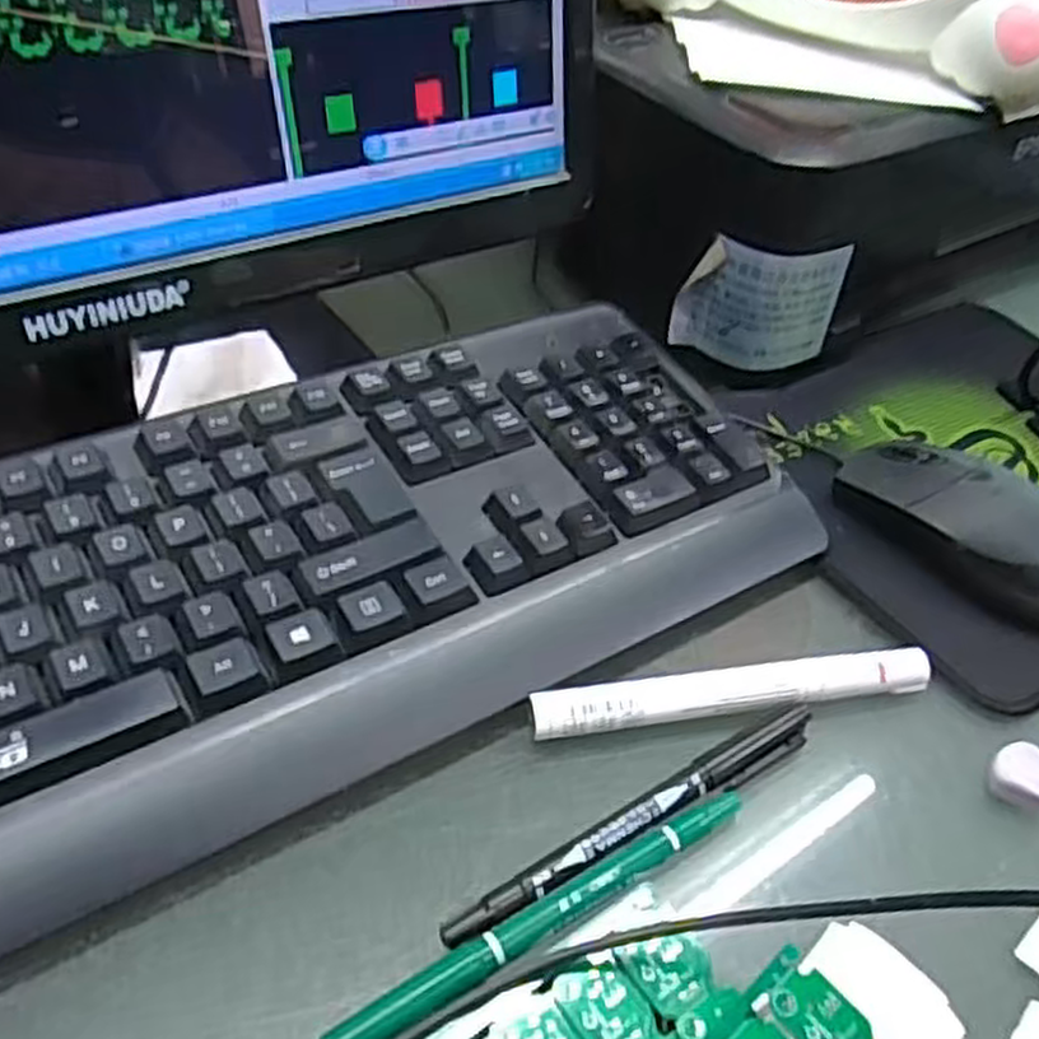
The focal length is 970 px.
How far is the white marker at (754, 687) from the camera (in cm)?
33.4
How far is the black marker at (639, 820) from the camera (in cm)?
29.8
